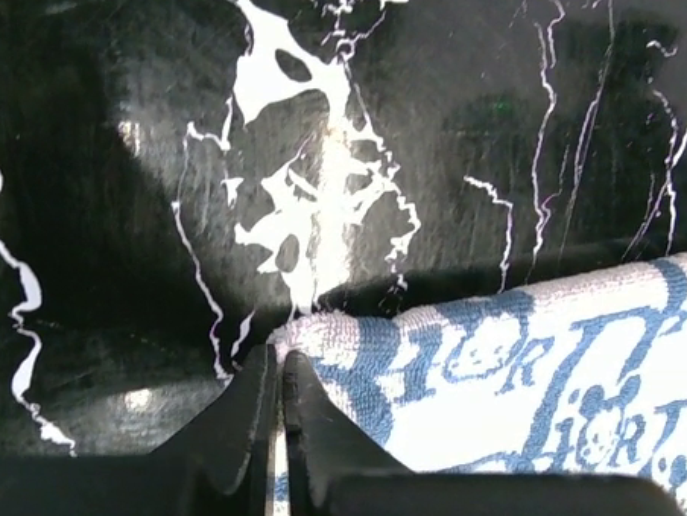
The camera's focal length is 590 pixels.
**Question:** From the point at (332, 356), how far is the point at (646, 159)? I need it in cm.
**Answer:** About 12 cm

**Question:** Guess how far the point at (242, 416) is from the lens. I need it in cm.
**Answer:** About 9 cm

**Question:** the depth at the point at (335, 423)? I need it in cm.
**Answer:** About 9 cm

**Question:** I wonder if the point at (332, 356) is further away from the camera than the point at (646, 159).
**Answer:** No

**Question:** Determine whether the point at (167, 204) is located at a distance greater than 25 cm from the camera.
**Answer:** No

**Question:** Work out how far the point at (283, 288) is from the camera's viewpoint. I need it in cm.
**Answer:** About 15 cm

